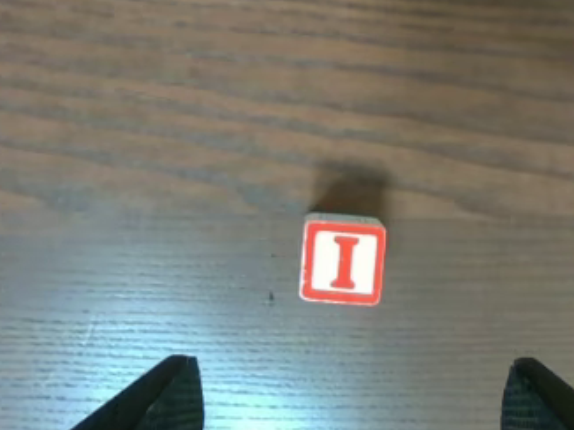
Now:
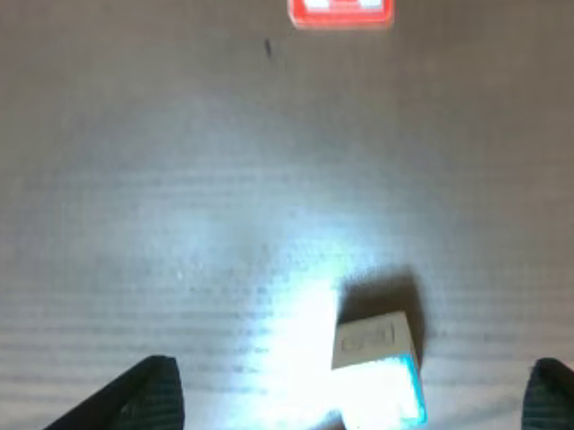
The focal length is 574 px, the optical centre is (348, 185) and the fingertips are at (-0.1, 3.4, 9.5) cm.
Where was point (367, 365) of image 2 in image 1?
out of view
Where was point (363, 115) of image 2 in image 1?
[344, 358]
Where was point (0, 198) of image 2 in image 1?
[7, 406]
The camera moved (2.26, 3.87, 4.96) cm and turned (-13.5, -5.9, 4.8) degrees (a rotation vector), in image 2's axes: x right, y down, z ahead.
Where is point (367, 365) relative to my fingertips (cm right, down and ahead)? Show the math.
Same point in image 1: out of view, so can't triangulate
Depth ≈ 19.9 cm
Right of the camera = (x − centre x) × depth ÷ focal length = (367 − 348) × 19.9 ÷ 574 = 0.7 cm
Down from the camera = (y − centre y) × depth ÷ focal length = (365 − 185) × 19.9 ÷ 574 = 6.2 cm
Offset = (right, down, depth) − fingertips = (0.7, 6.2, 19.9) − (-0.1, 3.4, 9.5) = (0.8, 2.8, 10.4) cm
Between the fingers? no
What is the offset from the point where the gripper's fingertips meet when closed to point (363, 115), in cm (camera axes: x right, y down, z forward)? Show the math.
Same point in image 1: (344, 358)
Lens distortion: small
With the camera's turn undone = (344, 358) rotated by (13.5, 5.9, -4.8) degrees = (411, 216)
Shift in y = 216 − 115 = 101 px
Pixels from centre = 216 − 185 = 31 px
Depth = (focal length × move down − pixels from centre × move ahead) ÷ shift = (574 × 3.87 − 31 × 4.96) ÷ 101 = (2221.38 − 153.76) ÷ 101 = 2067.62 ÷ 101 = 20.5 cm
Right of the camera = (x − centre x) × depth ÷ focal length = (363 − 348) × 20.5 ÷ 574 = 0.5 cm
Down from the camera = (y − centre y) × depth ÷ focal length = (115 − 185) × 20.5 ÷ 574 = -2.5 cm
Offset = (right, down, depth) − fingertips = (0.5, -2.5, 20.5) − (-0.1, 3.4, 9.5) = (0.6, -5.9, 11.0) cm
Between the fingers? no
